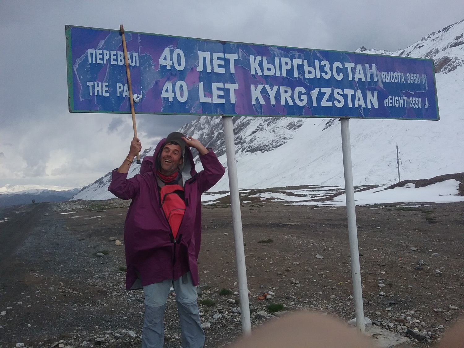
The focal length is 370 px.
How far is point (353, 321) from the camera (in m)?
4.770
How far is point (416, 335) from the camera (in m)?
4.352
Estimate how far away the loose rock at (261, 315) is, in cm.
515.6
